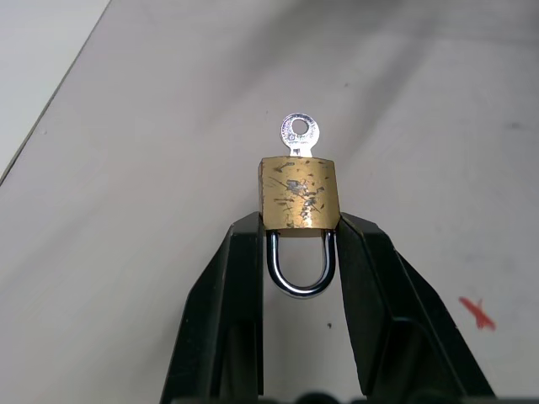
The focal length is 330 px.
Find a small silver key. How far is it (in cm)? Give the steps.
Location: (300, 143)
Edges: (280, 135), (318, 135)
Apparent size = 318 − 280 = 38 px
Actual size ≈ 1.1 cm
Distance = focal length × actual size / apparent size = 330 × 1.1 / 38 = 9.6 cm
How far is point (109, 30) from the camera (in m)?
0.21
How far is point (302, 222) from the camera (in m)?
0.09
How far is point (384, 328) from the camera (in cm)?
6.2
